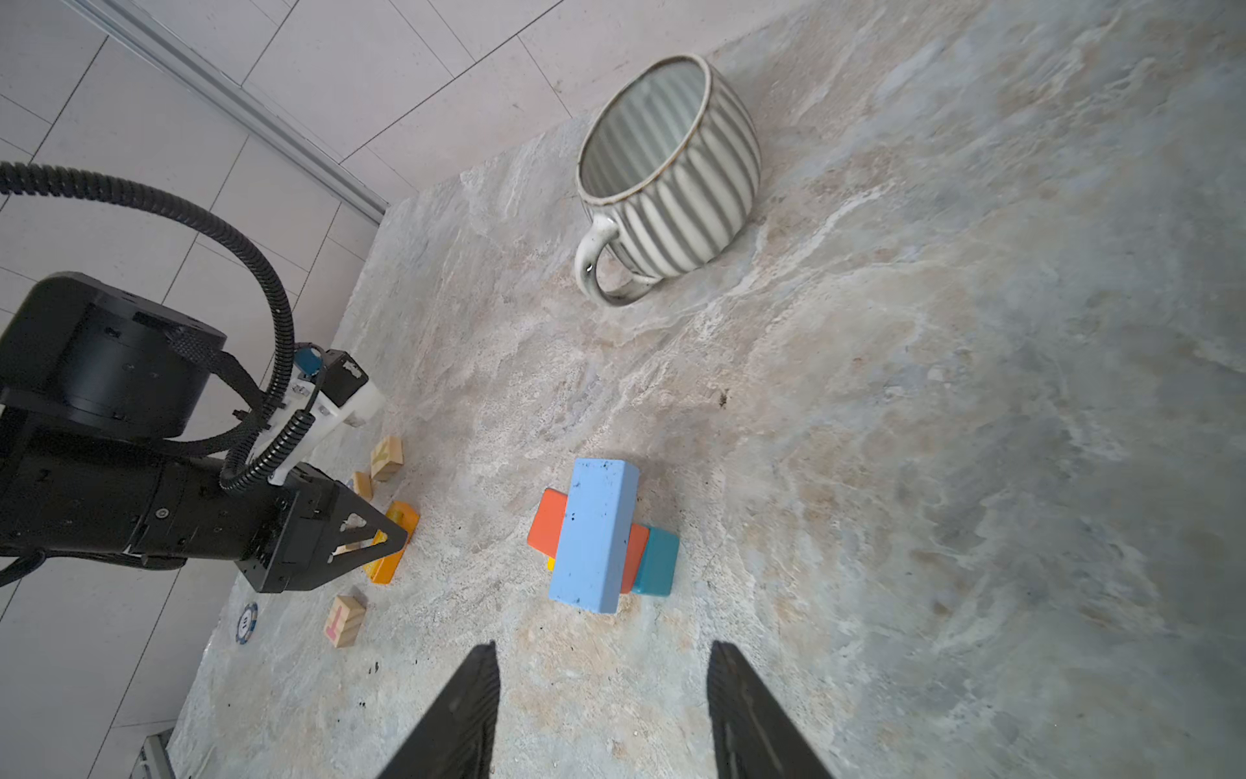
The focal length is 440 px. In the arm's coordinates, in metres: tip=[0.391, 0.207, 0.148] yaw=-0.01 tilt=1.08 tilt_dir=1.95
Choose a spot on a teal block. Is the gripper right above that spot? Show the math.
Teal block: at (655, 577)
Where the gripper would land: (770, 667)
Error right in the picture ≈ -0.042 m
Error up in the picture ≈ 0.037 m
Picture right, in the arm's axes = (cos(yaw), sin(yaw)) = (cos(-0.01), sin(-0.01)) = (1.000, -0.010)
Picture up, in the arm's axes = (-sin(yaw), cos(yaw)) = (0.010, 1.000)
Move = error right · picture right + error up · picture up = -0.042 · (1.000, -0.010) + 0.037 · (0.010, 1.000) = (-0.042, 0.037) m
Goal = tip + move = (0.391, 0.207) + (-0.042, 0.037) = (0.349, 0.244) m
Length of the move = √((-0.042)² + 0.037²) = 0.056 m
Lined up (within 0.02 m)? 0.056 ≥ 0.02, so no
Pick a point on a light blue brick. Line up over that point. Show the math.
Light blue brick: at (586, 582)
Where the gripper would land: (770, 667)
Error right in the picture ≈ -0.052 m
Error up in the picture ≈ 0.030 m
Picture right, in the arm's axes = (cos(yaw), sin(yaw)) = (cos(-0.01), sin(-0.01)) = (1.000, -0.010)
Picture up, in the arm's axes = (-sin(yaw), cos(yaw)) = (0.010, 1.000)
Move = error right · picture right + error up · picture up = -0.052 · (1.000, -0.010) + 0.030 · (0.010, 1.000) = (-0.052, 0.031) m
Goal = tip + move = (0.391, 0.207) + (-0.052, 0.031) = (0.339, 0.238) m
Length of the move = √((-0.052)² + 0.031²) = 0.061 m
Lined up before the move (within 0.02 m)? 0.061 ≥ 0.02, so no
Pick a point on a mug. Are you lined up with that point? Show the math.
Mug: at (668, 166)
Where the gripper would land: (770, 667)
Error right in the picture ≈ 0.014 m, ignoring height (the point only appears left of the landing spot because of the viewpoint)
Error up in the picture ≈ 0.202 m
Picture right, in the arm's axes = (cos(yaw), sin(yaw)) = (cos(-0.01), sin(-0.01)) = (1.000, -0.010)
Picture up, in the arm's axes = (-sin(yaw), cos(yaw)) = (0.010, 1.000)
Move = error right · picture right + error up · picture up = 0.014 · (1.000, -0.010) + 0.202 · (0.010, 1.000) = (0.016, 0.202) m
Goal = tip + move = (0.391, 0.207) + (0.016, 0.202) = (0.407, 0.409) m
Length of the move = √(0.016² + 0.202²) = 0.203 m
Lined up (within 0.02 m)? 0.203 ≥ 0.02, so no
